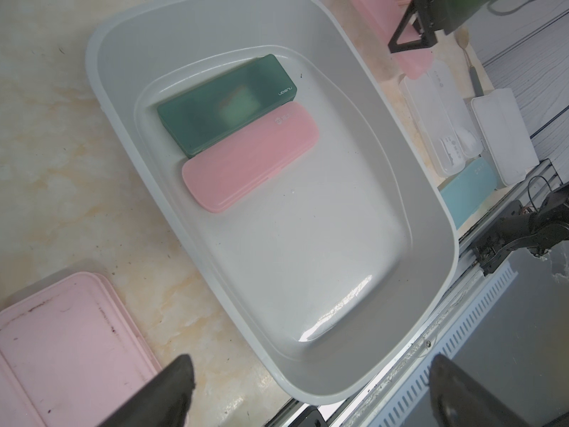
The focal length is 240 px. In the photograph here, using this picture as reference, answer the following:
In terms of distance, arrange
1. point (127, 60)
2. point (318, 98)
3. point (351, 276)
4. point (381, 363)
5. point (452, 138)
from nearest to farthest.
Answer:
1. point (381, 363)
2. point (127, 60)
3. point (351, 276)
4. point (318, 98)
5. point (452, 138)

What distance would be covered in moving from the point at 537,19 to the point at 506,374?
727 millimetres

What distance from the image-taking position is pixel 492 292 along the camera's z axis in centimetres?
42.9

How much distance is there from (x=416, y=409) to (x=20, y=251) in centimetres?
54.6

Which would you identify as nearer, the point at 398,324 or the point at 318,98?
the point at 398,324

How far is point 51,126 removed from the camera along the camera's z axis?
1.021 feet

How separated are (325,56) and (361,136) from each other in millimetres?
126

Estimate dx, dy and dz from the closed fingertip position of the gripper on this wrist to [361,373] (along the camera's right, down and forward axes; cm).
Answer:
(7.8, 11.3, 16.2)

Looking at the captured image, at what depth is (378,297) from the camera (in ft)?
1.17

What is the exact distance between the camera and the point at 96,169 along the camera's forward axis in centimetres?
31.2

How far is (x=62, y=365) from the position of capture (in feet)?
0.80

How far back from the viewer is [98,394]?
9.59 inches

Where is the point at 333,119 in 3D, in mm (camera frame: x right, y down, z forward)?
(85, -146, 403)

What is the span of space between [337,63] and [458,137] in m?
0.33

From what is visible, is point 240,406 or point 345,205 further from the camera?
point 345,205

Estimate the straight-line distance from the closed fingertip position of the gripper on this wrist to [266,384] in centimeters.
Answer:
26.4

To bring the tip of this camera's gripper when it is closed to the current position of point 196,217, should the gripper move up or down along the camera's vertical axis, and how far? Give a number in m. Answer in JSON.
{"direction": "up", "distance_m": 0.049}

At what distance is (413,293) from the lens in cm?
32.8

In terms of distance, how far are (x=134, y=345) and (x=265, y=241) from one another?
0.18m

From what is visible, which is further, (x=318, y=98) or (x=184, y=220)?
(x=318, y=98)

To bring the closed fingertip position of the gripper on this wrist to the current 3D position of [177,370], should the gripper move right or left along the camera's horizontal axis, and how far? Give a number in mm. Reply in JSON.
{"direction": "left", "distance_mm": 45}

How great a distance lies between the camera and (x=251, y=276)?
31.9 centimetres

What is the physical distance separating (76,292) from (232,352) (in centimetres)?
17.6

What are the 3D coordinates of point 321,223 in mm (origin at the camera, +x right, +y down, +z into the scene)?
(58, 16, 358)

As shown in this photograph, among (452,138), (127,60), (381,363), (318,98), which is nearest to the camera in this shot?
(381,363)

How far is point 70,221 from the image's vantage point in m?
0.29

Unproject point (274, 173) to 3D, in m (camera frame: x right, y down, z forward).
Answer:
(-0.012, -0.052, 0.346)
